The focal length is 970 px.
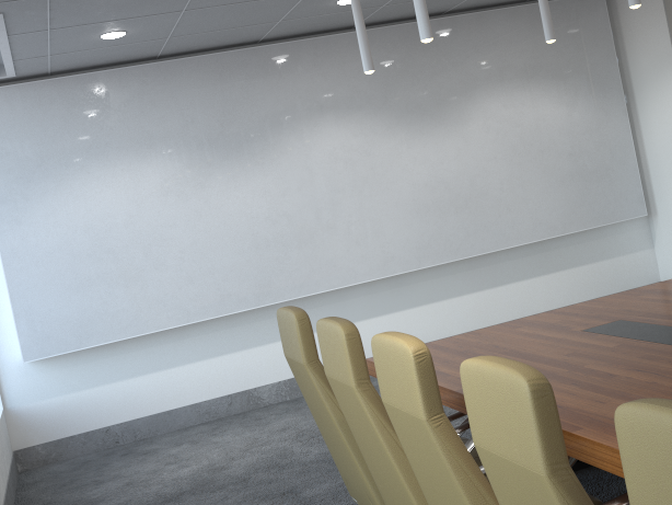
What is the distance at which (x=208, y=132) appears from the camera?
9194mm

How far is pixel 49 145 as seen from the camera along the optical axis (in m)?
8.79

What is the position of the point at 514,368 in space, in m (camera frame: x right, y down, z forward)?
(0.46, 0.30, 2.50)

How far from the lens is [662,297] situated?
233 inches

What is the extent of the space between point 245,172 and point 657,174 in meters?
4.50

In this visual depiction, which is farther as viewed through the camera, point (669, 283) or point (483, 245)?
point (483, 245)

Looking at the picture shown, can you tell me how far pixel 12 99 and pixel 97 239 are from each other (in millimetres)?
1464

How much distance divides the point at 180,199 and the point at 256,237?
0.81 m

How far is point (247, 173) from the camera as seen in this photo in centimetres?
931

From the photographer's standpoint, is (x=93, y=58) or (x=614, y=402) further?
(x=93, y=58)

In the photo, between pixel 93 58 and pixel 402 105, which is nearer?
pixel 93 58

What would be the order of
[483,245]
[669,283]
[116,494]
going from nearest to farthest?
[669,283]
[116,494]
[483,245]

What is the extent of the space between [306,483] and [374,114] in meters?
4.20

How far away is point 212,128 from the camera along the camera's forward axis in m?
9.21

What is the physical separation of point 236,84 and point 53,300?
2.63 metres

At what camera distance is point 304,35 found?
9622mm

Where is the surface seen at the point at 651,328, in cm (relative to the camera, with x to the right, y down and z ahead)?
(166, 40, 510)

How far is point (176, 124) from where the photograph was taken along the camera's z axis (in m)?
9.11

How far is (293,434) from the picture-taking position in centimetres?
820

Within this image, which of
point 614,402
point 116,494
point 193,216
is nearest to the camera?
point 614,402

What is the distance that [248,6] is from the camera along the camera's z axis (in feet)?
25.1

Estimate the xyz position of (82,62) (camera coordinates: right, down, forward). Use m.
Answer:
(-2.27, -1.70, 8.67)

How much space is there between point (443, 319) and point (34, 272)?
4088 mm
